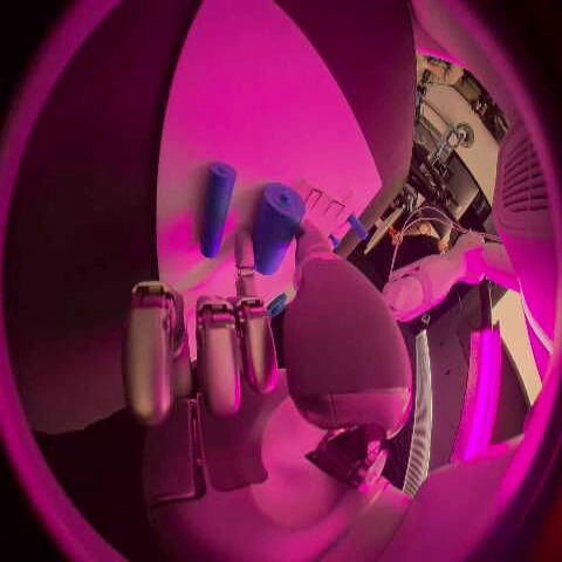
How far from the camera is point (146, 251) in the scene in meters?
0.080

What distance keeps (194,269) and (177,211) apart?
0.051 meters

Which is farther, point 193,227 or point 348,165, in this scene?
point 348,165

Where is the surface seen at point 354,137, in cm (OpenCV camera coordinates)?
(7.9, -11.7, 12.3)

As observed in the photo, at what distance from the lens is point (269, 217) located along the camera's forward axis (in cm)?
11.1

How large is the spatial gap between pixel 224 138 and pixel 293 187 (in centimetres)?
7.5

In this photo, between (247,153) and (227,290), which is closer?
(247,153)

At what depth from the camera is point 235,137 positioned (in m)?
0.069

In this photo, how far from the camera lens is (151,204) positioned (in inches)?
2.56

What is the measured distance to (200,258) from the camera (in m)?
0.115

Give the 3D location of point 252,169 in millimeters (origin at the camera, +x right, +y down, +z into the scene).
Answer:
(-16, -58, 91)

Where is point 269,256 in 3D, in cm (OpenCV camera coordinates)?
(-0.6, -1.6, 13.5)

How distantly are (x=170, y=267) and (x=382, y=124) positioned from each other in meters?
0.256

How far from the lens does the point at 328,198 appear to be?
0.146 m

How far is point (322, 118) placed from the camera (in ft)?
0.295

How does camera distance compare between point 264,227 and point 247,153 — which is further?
point 264,227

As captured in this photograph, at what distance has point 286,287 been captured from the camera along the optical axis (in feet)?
1.122

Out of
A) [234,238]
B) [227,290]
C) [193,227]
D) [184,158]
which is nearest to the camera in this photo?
[184,158]

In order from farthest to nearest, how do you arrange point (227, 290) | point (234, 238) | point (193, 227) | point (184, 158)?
point (227, 290), point (234, 238), point (193, 227), point (184, 158)

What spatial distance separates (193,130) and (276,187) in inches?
2.71

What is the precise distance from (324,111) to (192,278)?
0.491 feet

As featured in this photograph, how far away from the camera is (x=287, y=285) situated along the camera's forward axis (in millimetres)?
332

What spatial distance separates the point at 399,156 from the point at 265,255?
1.179ft
